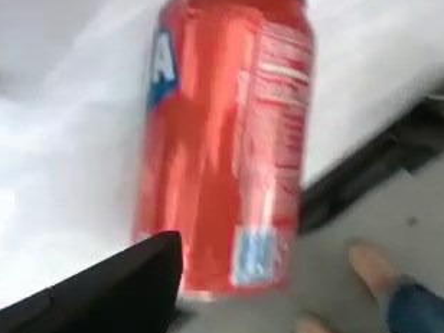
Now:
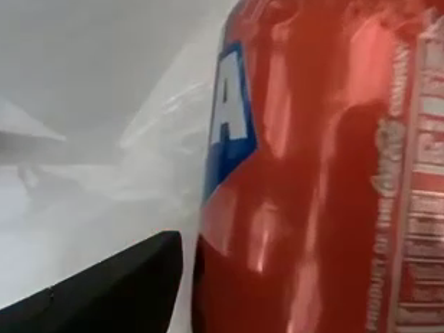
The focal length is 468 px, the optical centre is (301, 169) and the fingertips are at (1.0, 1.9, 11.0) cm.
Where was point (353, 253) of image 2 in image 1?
[225, 135]
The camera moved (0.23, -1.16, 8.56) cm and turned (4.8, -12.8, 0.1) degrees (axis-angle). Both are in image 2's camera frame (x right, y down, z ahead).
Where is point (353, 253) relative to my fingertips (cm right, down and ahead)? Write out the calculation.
Same point in image 1: (225, 135)
Lens distortion: small
With the camera's turn undone = (225, 135) rotated by (-4.8, 12.8, -0.1) degrees = (330, 175)
Parallax in y = 175 − 253 = -78 px
Pixels from centre = 175 − 169 = 6 px
Depth = (focal length × move down − pixels from centre × move ahead) ÷ parallax = (468 × (-1.16) − 6 × 8.56) ÷ (-78) = (-542.88 − 51.36) ÷ (-78) = -594.24 ÷ (-78) = 7.6 cm
Right of the camera = (x − centre x) × depth ÷ focal length = (353 − 301) × 7.6 ÷ 468 = 0.8 cm
Down from the camera = (y − centre y) × depth ÷ focal length = (253 − 169) × 7.6 ÷ 468 = 1.4 cm
From the fingertips = (right, down, depth) − fingertips = (0.8, 1.4, 7.6) − (1.0, 1.9, 11.0) = (-0.2, -0.5, -3.4) cm
Would closing now pinch that exact spot? maybe
